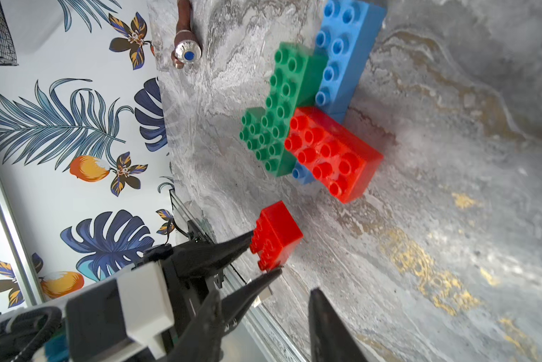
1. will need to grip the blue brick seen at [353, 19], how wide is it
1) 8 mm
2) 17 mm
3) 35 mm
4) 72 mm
3
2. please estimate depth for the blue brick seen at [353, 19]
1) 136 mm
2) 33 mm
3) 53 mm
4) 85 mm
1
